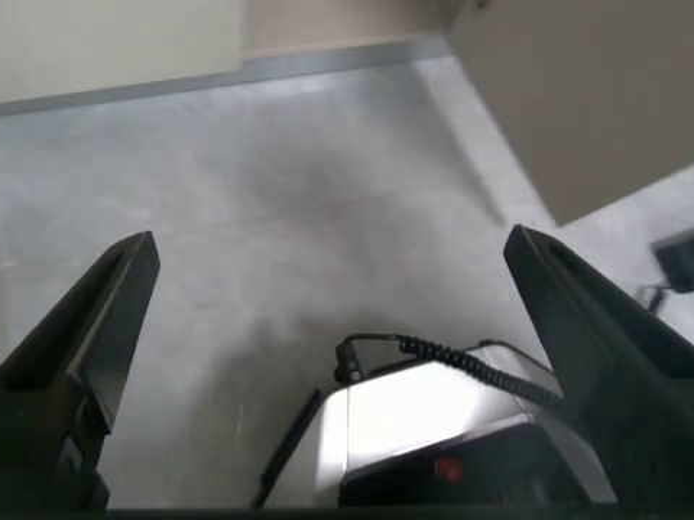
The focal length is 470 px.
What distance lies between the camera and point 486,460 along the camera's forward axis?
537 mm

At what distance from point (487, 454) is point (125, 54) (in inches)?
27.10

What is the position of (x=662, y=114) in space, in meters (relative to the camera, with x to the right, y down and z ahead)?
(0.362, -0.168, 0.586)

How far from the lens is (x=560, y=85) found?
2.245ft

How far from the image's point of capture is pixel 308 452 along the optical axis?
493mm

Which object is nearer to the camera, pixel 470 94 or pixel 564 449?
pixel 564 449

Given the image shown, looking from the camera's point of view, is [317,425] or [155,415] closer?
[317,425]

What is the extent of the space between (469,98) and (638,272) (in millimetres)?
466

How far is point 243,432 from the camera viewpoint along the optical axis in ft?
2.273

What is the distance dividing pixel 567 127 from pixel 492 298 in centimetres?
30.7

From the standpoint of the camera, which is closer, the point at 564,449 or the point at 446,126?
the point at 564,449

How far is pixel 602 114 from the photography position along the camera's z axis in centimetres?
64.8

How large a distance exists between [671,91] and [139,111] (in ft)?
2.482

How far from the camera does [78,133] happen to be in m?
0.750

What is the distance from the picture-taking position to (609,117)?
643mm

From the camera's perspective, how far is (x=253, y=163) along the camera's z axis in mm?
817

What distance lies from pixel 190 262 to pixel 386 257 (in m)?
0.331

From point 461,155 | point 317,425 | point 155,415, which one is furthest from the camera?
point 461,155

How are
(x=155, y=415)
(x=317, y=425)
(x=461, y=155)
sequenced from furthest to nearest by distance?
(x=461, y=155) > (x=155, y=415) > (x=317, y=425)

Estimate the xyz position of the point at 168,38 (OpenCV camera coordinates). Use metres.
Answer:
(-0.247, -0.307, 0.632)

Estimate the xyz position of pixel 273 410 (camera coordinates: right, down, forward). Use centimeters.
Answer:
(-11.4, 23.0, 71.2)

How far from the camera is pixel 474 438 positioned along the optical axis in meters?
0.538

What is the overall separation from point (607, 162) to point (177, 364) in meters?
0.671
